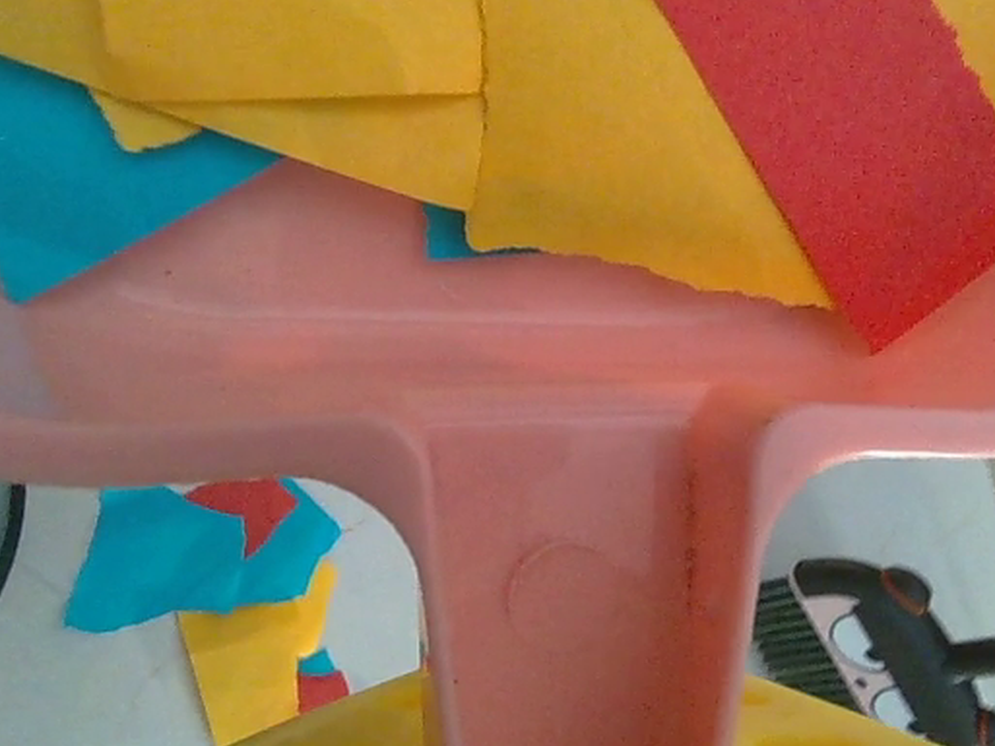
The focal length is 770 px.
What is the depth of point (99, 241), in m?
0.08
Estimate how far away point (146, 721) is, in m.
0.32
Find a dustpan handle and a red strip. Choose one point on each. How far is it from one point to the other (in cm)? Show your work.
Dustpan handle: at (559, 613), depth: about 6.3 cm
Red strip: at (850, 126), depth: about 8.2 cm
Offset in the image plane: about 5.7 cm
Depth offset = 8.2 - 6.3 = 1.9 cm
Straight-line distance = sqrt(offset in the image plane^2 + depth offset^2) = sqrt(5.7^2 + 1.9^2) = 6.0 cm
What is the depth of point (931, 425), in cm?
6.1
